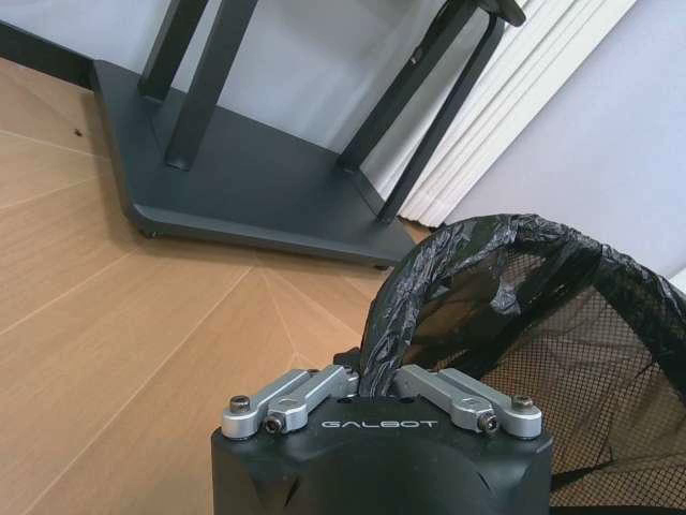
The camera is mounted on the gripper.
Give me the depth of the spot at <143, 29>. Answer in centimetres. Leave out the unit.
80.7
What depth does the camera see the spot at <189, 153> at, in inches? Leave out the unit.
26.2
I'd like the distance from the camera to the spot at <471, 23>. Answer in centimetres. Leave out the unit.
102.8
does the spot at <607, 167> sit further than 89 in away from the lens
no
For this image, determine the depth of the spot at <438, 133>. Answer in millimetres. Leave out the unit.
950
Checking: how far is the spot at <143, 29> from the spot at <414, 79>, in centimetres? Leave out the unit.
59.3
